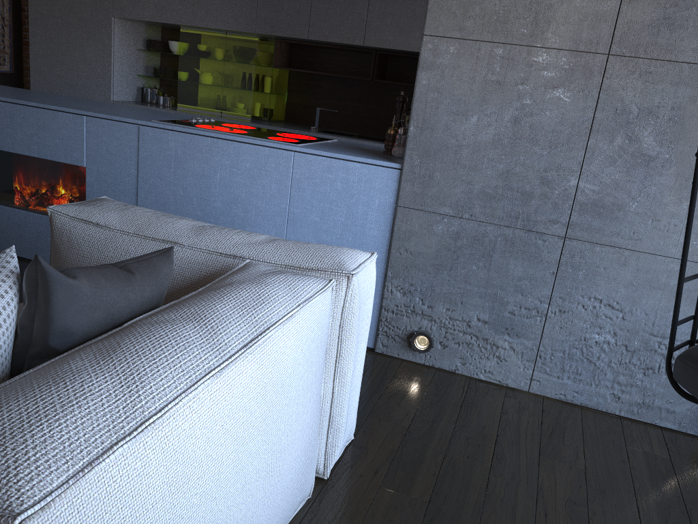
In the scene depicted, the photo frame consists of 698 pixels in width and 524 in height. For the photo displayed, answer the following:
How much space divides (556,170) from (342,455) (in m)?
1.30

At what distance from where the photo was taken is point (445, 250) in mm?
2488

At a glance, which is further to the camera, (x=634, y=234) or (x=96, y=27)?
(x=96, y=27)

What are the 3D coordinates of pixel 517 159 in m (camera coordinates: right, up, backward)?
(0.65, 0.41, -2.31)

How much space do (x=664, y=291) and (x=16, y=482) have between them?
2.21m

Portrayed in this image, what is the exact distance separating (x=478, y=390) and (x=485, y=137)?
102 centimetres

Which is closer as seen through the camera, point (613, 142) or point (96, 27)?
point (613, 142)

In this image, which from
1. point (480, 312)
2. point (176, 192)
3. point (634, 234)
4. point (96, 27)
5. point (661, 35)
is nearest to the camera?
point (661, 35)

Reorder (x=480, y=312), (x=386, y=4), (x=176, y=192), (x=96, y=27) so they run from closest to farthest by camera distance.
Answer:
(x=480, y=312), (x=176, y=192), (x=386, y=4), (x=96, y=27)

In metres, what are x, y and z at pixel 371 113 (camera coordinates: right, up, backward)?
(0.21, 1.39, -5.50)

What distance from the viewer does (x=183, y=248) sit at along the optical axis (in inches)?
68.8

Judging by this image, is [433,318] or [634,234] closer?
[634,234]

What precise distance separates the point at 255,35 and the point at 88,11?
1530 millimetres

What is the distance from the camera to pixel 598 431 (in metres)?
2.29

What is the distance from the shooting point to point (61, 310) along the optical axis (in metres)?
1.07

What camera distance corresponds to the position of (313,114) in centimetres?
569

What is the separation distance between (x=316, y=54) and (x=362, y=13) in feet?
3.21

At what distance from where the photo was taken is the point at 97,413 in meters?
0.84

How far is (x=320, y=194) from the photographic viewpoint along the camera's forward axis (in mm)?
2620

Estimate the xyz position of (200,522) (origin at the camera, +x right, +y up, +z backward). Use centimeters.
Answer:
(-24, -41, -98)

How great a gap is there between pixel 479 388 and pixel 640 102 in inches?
49.0

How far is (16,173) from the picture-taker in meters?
3.16

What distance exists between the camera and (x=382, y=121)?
549 centimetres
